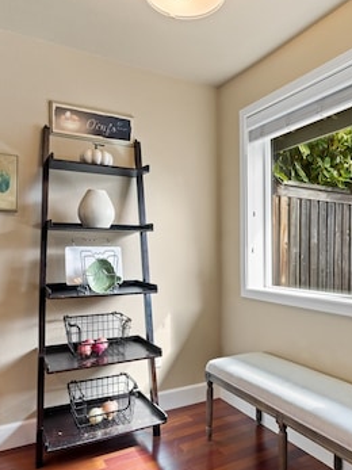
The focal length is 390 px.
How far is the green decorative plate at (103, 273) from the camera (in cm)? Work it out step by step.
Endpoints: (85, 278), (121, 278)
True size ≈ 21.7 cm
Size in the image = 121 - 85 = 36 px
Distance = focal length × true size / size in the image = 390 × 21.7 / 36 = 235.1 cm
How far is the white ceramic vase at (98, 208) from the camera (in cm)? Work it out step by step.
Endpoints: (96, 188), (96, 228)
True size ≈ 23.8 cm
Size in the image = 228 - 188 = 40 px
Distance = focal length × true size / size in the image = 390 × 23.8 / 40 = 232.1 cm
